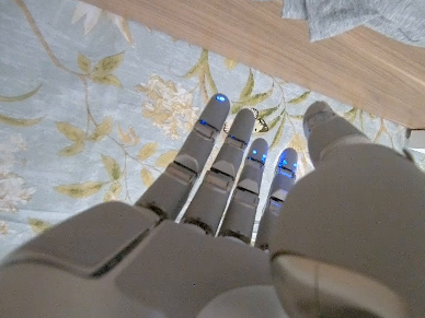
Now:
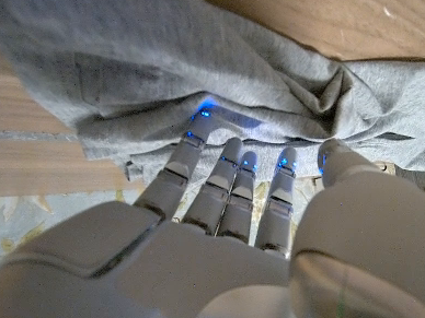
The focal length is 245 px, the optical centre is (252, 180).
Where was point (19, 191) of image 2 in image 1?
[103, 2]
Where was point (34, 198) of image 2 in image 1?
[117, 19]
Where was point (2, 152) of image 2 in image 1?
out of view
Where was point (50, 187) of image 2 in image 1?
[140, 2]
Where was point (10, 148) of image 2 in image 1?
out of view
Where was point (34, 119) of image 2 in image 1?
out of view
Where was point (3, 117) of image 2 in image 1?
out of view
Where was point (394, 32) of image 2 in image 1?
out of view
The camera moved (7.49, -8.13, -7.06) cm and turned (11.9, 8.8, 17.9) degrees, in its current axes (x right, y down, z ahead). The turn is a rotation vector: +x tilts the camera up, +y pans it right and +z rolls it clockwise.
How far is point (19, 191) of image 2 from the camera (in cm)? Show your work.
Same point in image 1: (103, 2)
Lens distortion: small, but non-square pixels can throw off triangulation
Depth ≈ 33.7 cm
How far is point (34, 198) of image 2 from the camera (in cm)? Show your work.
Same point in image 1: (117, 19)
Lens distortion: small, but non-square pixels can throw off triangulation
Depth ≈ 37.3 cm
